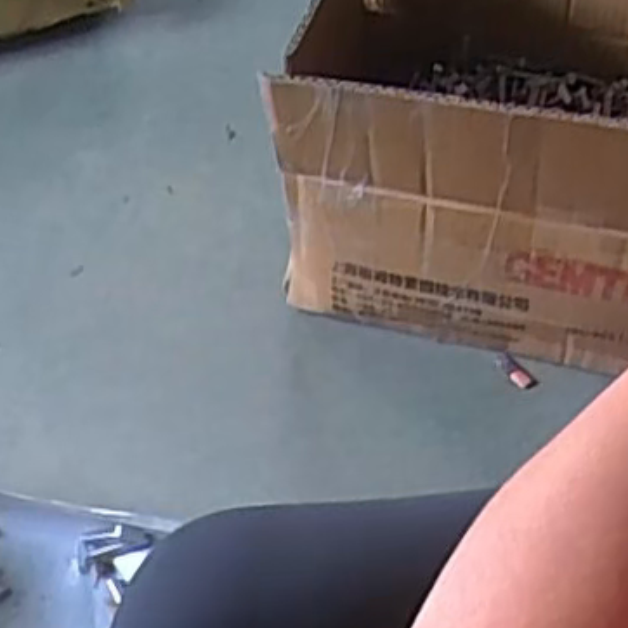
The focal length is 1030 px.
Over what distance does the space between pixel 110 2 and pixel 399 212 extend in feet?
1.726

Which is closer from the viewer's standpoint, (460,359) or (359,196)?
(359,196)

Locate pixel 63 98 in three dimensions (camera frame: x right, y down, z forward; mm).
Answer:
(-266, -230, 1102)

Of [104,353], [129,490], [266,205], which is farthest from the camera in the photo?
[266,205]

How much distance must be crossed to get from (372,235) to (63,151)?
0.402m

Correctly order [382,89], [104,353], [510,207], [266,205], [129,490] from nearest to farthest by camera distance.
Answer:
[382,89] → [510,207] → [129,490] → [104,353] → [266,205]

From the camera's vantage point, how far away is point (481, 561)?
0.323m

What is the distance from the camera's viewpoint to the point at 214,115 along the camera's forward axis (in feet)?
3.616

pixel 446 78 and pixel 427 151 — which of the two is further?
pixel 446 78

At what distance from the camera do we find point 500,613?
0.308 meters

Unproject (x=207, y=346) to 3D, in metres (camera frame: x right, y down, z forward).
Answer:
(-0.091, 0.027, 0.890)

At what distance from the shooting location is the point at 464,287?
78.5cm

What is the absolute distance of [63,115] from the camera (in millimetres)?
1083

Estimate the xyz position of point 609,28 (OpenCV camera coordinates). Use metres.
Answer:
(0.241, -0.233, 0.830)

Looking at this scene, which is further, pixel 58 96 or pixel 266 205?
pixel 58 96

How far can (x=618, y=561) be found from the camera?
31.1 cm

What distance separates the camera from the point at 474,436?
2.658 feet

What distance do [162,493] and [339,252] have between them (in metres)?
0.227

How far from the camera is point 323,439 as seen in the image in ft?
2.699

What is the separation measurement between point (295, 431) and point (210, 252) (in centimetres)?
21.6

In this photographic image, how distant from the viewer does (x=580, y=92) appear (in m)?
0.864

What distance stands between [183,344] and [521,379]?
287 millimetres

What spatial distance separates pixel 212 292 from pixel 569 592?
66.1cm
